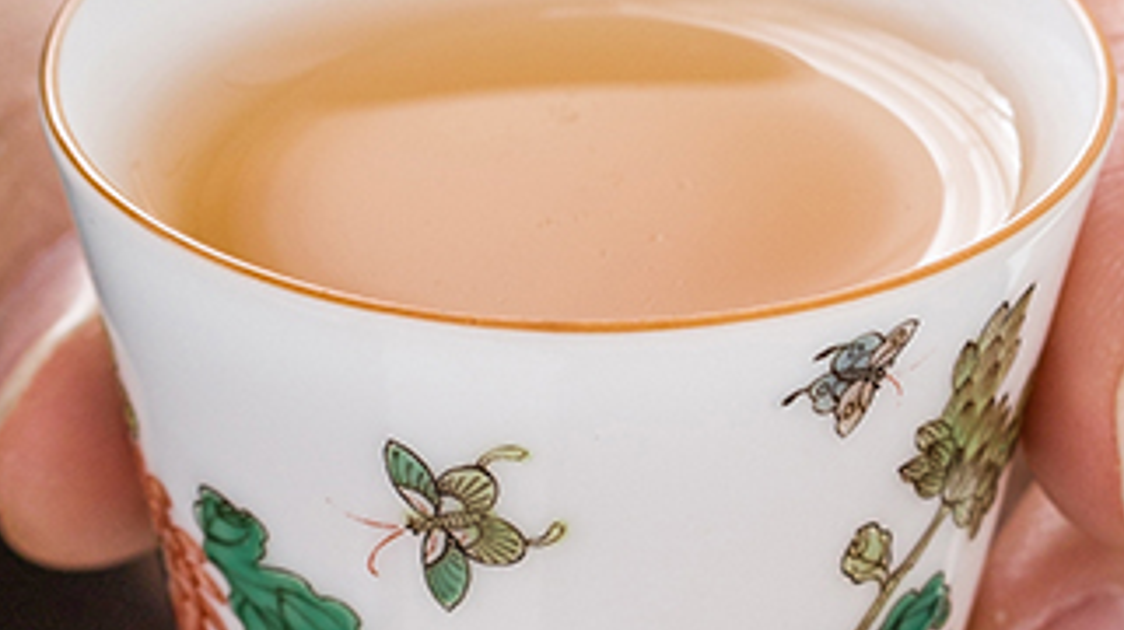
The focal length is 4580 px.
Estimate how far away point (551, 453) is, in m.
0.255
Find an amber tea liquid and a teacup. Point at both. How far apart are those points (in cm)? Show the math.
Amber tea liquid: at (586, 159), depth ≈ 28.2 cm
Teacup: at (569, 484), depth ≈ 25.7 cm
Gap in the image plane ≈ 1.9 cm
Depth gap = 28.2 − 25.7 = 2.5 cm
Total distance = √(gap in the image plane² + depth gap²) = √(1.9² + 2.5²) = 3.1 cm
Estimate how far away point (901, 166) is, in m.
0.287
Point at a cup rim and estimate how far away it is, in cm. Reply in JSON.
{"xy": [572, 327], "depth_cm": 24.8}
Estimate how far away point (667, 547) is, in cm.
26.1
